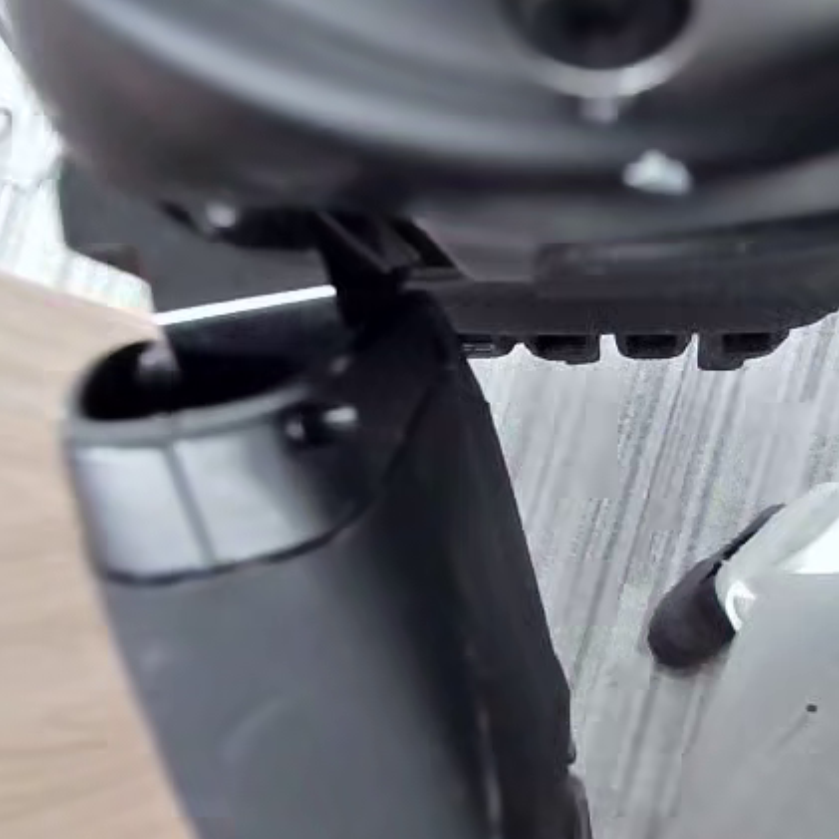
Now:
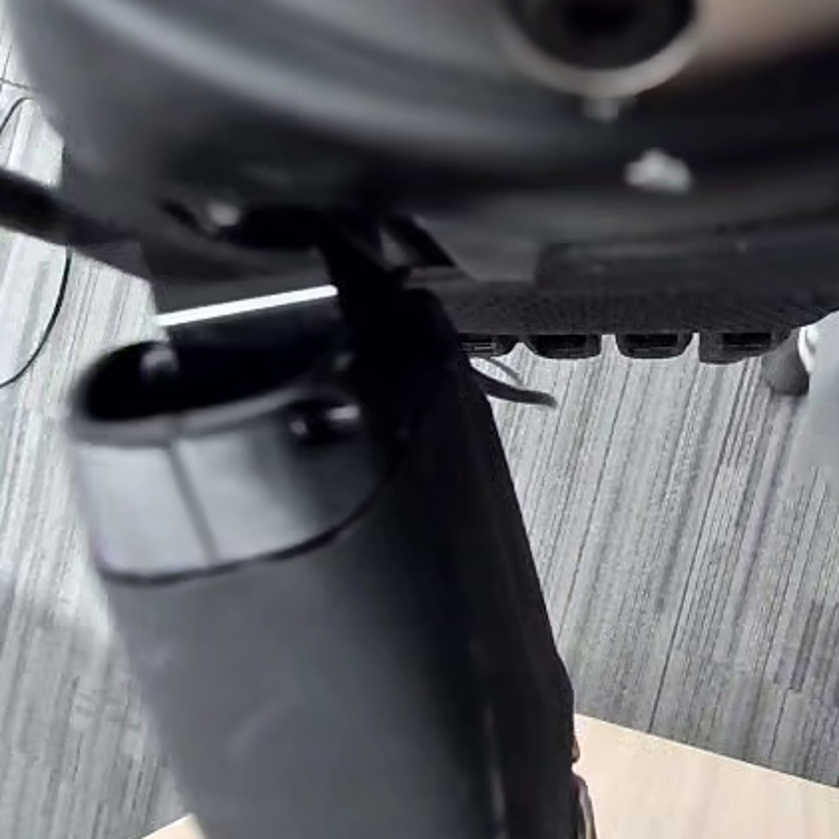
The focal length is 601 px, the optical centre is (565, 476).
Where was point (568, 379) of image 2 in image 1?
hidden
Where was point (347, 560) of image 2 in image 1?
on the gripper
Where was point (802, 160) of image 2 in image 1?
on the gripper
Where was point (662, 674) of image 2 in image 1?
hidden
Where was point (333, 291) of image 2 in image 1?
on the gripper
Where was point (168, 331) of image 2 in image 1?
on the gripper
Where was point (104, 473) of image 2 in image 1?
on the gripper
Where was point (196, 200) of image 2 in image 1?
on the gripper
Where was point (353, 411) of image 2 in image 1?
on the gripper
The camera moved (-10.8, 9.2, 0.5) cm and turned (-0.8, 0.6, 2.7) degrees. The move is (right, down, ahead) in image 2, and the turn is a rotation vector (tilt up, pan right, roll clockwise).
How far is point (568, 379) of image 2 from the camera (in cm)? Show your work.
Same point in image 1: hidden, so can't triangulate
Depth by eye ≈ 65.8 cm
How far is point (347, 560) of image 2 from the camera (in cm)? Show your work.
Same point in image 1: it moves with the camera, so can't triangulate
Depth by eye ≈ 4.3 cm
